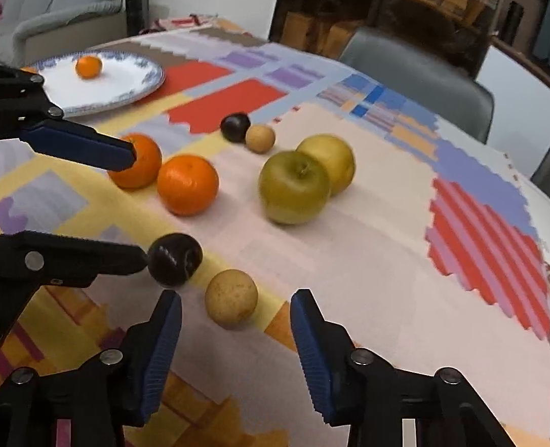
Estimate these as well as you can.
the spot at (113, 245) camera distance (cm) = 10.9
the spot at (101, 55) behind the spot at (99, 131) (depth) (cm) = 11.0
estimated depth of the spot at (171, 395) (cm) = 12.4
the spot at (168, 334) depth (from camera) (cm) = 9.8
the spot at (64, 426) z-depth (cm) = 9.4
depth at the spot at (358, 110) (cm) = 42.0
